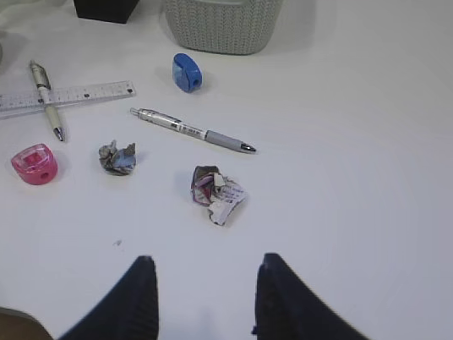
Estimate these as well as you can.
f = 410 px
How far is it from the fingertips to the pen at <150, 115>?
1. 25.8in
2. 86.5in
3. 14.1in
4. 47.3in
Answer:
3.
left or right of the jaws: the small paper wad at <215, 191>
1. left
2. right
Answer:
2.
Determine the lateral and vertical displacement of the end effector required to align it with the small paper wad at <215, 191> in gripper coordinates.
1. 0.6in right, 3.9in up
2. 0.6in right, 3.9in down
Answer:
2.
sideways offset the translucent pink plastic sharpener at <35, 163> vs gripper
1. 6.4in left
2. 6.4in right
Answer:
1.
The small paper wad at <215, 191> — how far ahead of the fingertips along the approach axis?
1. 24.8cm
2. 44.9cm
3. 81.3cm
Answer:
1.
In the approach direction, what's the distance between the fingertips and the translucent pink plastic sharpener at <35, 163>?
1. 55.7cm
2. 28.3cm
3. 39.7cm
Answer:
2.
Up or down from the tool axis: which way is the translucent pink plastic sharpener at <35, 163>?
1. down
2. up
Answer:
1.
